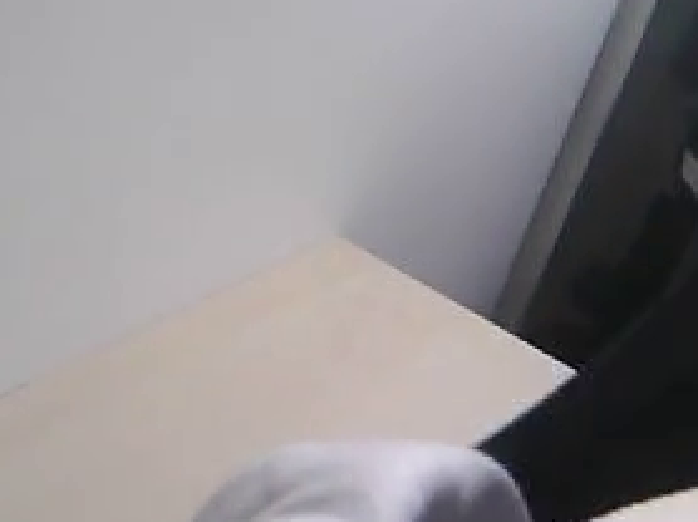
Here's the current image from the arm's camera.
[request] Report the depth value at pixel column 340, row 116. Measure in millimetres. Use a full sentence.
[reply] From where the picture was taken, pixel column 340, row 116 is about 987 millimetres away.
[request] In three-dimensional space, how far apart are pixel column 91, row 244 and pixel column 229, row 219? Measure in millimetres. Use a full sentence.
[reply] In the real scene, pixel column 91, row 244 and pixel column 229, row 219 are separated by 153 millimetres, point to point.
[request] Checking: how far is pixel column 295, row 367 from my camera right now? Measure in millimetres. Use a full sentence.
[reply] From where the picture was taken, pixel column 295, row 367 is about 936 millimetres away.
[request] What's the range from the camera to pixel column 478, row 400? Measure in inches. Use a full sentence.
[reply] The distance between the lens and pixel column 478, row 400 is 38.0 inches.
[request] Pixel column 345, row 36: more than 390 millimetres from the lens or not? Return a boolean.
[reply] true
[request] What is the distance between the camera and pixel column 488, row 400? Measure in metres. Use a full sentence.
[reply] From the viewpoint of this photo, pixel column 488, row 400 is 0.968 metres away.
